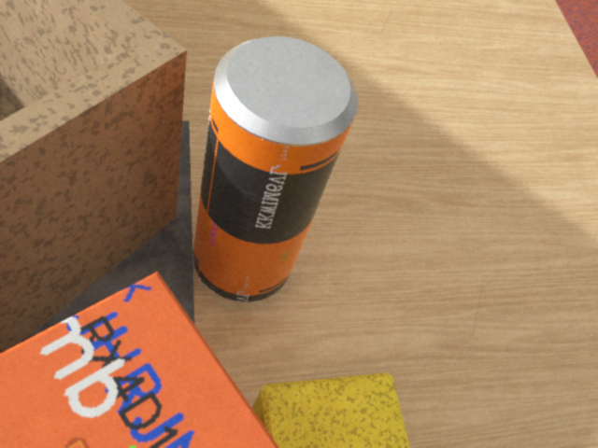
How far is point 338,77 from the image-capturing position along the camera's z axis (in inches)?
8.69

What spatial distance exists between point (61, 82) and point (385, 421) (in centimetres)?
21.5

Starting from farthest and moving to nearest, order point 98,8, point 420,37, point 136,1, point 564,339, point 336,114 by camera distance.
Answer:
point 420,37 → point 136,1 → point 564,339 → point 98,8 → point 336,114

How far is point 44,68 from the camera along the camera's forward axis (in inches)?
11.44

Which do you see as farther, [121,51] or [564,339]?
[564,339]

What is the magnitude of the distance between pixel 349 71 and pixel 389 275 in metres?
0.16

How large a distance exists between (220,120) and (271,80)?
2.3 centimetres

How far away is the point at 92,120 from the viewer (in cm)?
21.3

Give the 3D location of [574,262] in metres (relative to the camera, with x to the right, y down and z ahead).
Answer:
(0.170, 0.024, 0.373)

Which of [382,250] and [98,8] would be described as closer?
[98,8]

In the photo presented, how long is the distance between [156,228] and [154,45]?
0.377 feet

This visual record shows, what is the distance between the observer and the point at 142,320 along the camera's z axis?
11.1 centimetres

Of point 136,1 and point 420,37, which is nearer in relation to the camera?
point 136,1

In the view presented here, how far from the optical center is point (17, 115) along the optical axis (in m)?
0.20

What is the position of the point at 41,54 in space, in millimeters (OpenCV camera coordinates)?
(-121, -80, 283)

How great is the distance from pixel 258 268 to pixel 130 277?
7.3cm

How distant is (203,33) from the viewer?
0.42 meters

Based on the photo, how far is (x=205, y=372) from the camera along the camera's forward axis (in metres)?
0.11

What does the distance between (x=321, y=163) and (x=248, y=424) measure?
131mm

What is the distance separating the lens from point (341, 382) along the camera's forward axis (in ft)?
0.85

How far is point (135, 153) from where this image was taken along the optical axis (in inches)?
9.93

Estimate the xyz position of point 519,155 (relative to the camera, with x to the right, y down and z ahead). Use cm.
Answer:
(15.2, -4.7, 41.5)

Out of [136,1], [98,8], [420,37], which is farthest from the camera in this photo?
[420,37]
